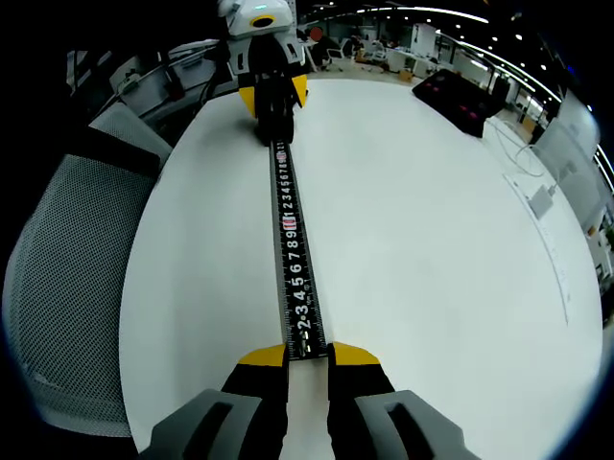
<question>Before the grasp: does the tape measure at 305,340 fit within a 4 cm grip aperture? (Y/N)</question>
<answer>Y.</answer>
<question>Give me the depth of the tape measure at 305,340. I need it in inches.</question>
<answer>4.5 in.</answer>
